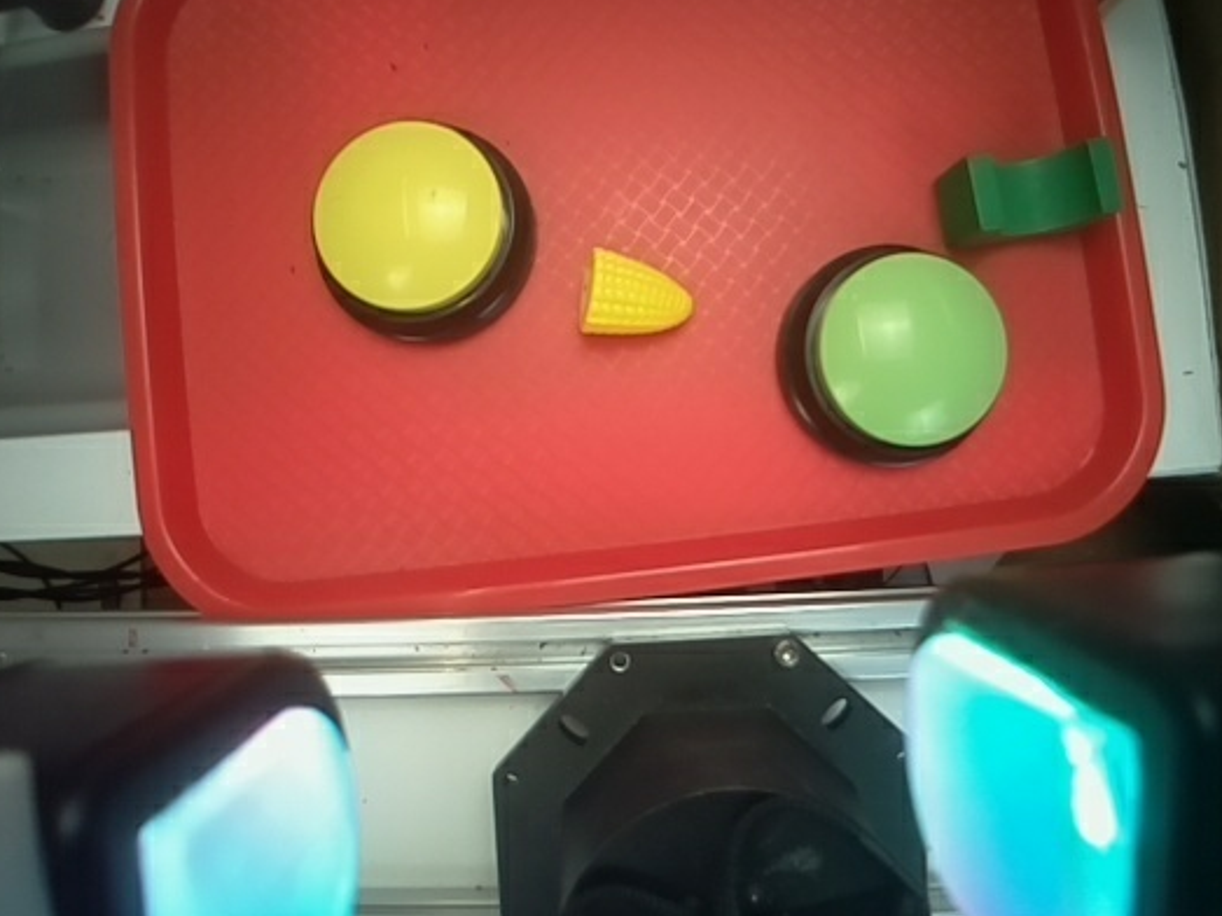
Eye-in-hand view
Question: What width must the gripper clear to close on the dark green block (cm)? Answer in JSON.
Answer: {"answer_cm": 3.1}

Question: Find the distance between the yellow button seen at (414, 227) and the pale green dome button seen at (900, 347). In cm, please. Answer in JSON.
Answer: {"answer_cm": 17.8}

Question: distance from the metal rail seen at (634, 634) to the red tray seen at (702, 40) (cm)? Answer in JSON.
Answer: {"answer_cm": 23.5}

